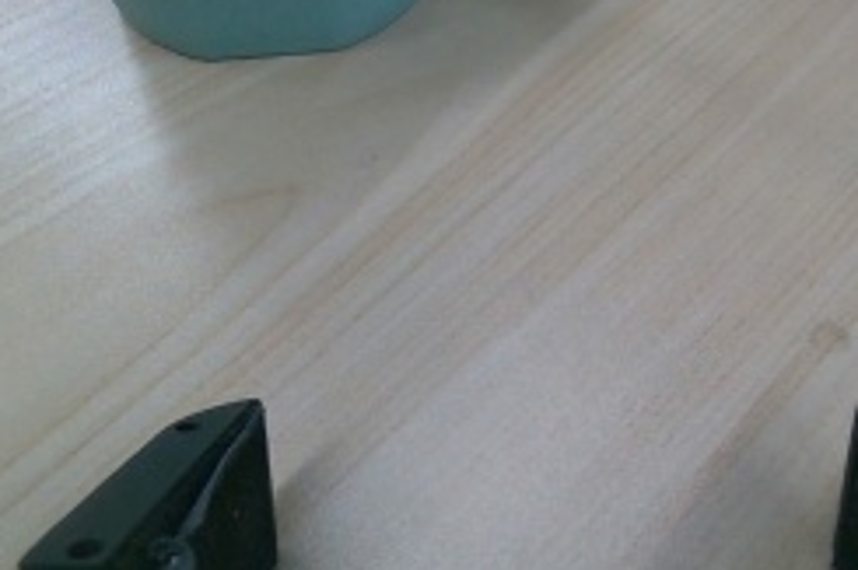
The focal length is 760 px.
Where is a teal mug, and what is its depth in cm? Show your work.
Position in the image: (218, 19)
Edges: (127, 17), (393, 17)
Apparent size = 393 - 127 = 266 px
Real size ≈ 5.2 cm
Depth = focal length * real size / apparent size = 760 * 5.2 / 266 = 14.9 cm
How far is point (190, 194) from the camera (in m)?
0.135
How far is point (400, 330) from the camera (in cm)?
12.1
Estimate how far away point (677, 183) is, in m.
0.138
